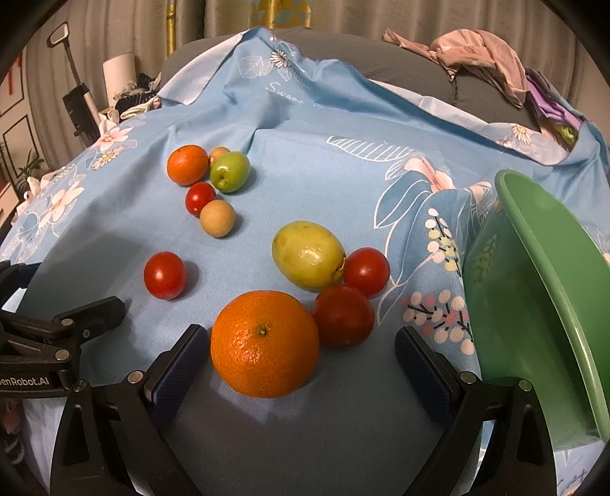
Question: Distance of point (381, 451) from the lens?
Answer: Maybe 7.4 centimeters.

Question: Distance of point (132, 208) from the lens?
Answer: Maybe 16.9 centimeters.

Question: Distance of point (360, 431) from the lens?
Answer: Maybe 8.1 centimeters.

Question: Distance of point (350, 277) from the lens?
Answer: Maybe 12.2 centimeters.

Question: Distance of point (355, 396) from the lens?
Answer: Maybe 9.3 centimeters.

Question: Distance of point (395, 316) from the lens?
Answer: Maybe 12.1 centimeters.

